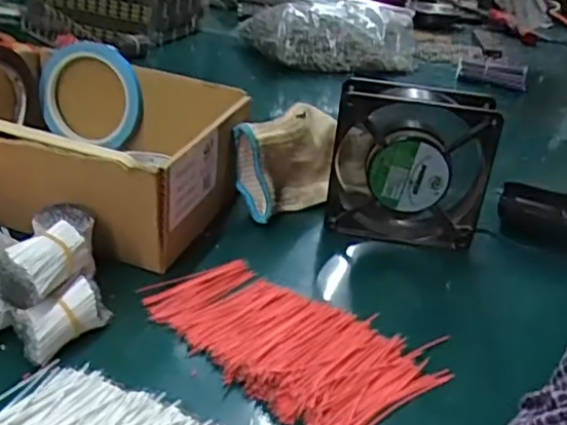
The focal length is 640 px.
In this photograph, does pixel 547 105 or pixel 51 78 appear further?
pixel 547 105

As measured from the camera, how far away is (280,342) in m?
0.383

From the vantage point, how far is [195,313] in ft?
1.343

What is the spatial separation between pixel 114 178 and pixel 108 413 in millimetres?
156

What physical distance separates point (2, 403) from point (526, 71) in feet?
2.866

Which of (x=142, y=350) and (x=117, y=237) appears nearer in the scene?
(x=142, y=350)

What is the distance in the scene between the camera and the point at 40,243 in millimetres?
368

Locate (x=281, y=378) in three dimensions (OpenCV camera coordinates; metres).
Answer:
(-0.001, 0.090, 0.351)

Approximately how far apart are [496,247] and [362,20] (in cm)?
62.9

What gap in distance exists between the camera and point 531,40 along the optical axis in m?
1.309

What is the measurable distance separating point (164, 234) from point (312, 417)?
0.554 ft

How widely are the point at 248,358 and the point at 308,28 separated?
732 mm

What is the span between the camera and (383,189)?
1.597ft

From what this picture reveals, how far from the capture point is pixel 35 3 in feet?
3.524

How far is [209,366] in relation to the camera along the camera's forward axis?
1.230 feet

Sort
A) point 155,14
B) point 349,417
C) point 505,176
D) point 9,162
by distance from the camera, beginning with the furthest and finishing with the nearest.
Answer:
point 155,14
point 505,176
point 9,162
point 349,417

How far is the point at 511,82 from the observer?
37.74 inches

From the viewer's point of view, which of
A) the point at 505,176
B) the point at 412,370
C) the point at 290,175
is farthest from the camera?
the point at 505,176

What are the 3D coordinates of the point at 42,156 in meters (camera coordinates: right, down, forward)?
(-0.162, -0.038, 0.434)

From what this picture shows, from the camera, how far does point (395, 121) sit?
48.2cm

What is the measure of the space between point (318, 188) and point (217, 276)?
141mm

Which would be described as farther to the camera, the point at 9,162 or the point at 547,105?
the point at 547,105

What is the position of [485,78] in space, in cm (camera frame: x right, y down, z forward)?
(31.0, -20.6, 97.0)
